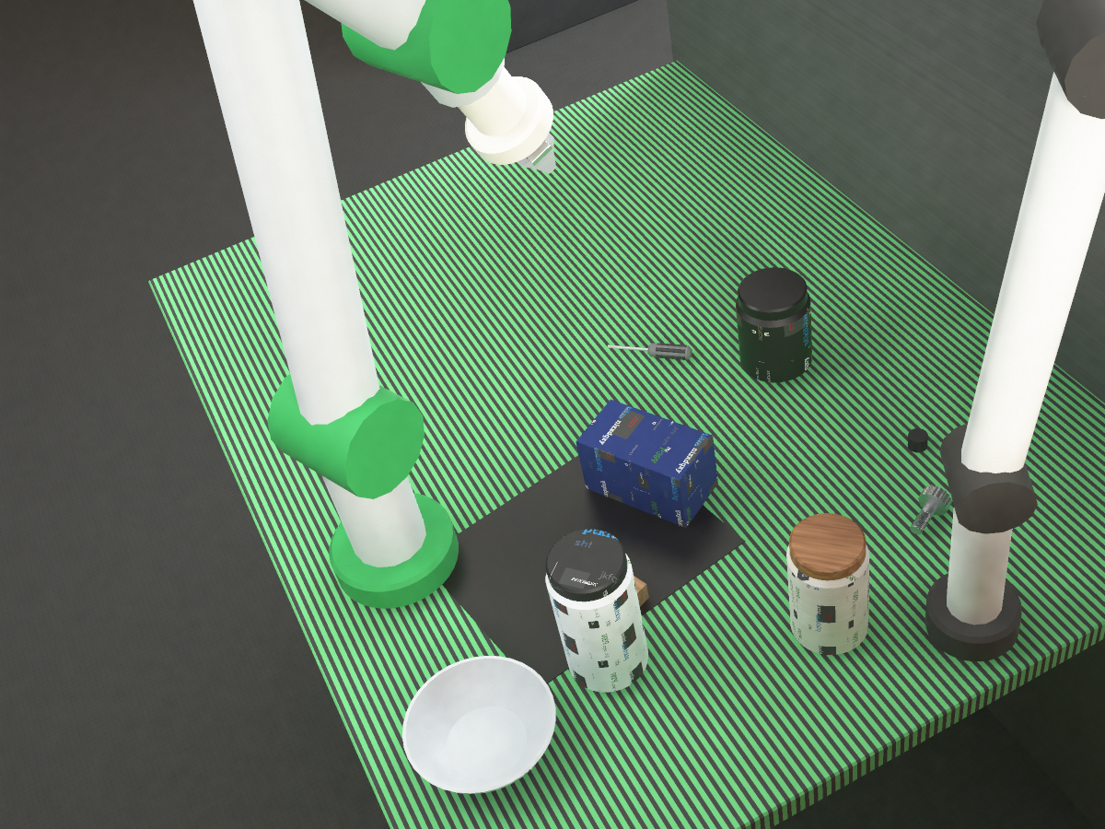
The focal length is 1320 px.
lens-to-jar at (x=828, y=583) distance - 1.1 m
point (x=9, y=209) depth from viewpoint - 3.3 m
foreground pick, the bolt at (x=931, y=507) vs point (x=356, y=157) - The bolt at (x=931, y=507)
distance camera to the cap at (x=917, y=440) - 1.3 m
est. distance point (x=225, y=163) to the bolt at (x=931, y=507) - 2.4 m
